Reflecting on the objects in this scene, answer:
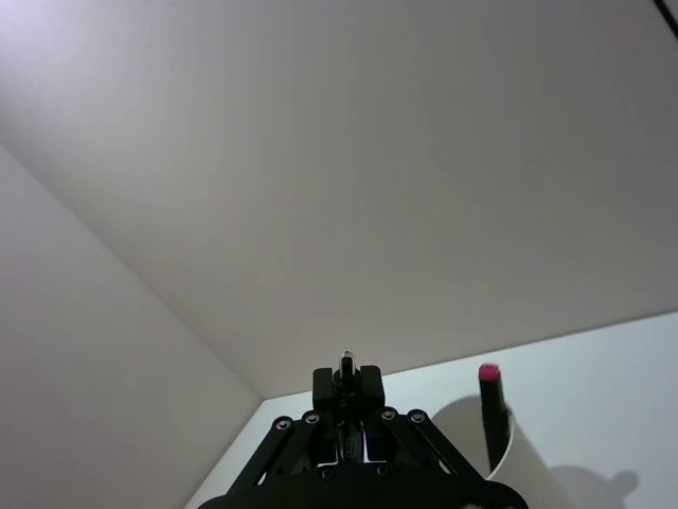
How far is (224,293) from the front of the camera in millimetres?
884

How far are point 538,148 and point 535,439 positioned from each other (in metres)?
0.265

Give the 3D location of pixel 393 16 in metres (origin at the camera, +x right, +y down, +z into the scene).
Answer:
(0.049, -0.204, 0.354)

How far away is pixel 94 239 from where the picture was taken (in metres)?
0.822

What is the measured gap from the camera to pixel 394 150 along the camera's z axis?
1.462ft

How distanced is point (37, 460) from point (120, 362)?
0.187 meters

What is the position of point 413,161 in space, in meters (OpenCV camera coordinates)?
(0.082, -0.099, 0.445)

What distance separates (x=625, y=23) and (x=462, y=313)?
1.221ft

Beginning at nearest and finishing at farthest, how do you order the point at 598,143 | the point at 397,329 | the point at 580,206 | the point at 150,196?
the point at 598,143
the point at 580,206
the point at 397,329
the point at 150,196

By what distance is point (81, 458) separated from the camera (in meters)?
0.697

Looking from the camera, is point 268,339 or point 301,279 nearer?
point 301,279

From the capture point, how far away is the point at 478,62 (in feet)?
1.135

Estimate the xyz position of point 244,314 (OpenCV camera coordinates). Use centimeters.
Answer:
(-20.1, 12.9, 90.7)

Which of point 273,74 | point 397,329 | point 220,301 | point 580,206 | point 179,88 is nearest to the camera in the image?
point 580,206

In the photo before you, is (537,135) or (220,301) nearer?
(537,135)

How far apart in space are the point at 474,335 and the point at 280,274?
325mm

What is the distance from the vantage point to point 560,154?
36.5cm

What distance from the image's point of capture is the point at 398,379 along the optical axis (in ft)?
2.174

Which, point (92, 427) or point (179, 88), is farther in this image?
point (92, 427)

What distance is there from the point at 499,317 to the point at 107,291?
2.318ft

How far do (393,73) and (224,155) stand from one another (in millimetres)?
277

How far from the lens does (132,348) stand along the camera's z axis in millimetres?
796

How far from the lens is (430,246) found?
0.516 metres
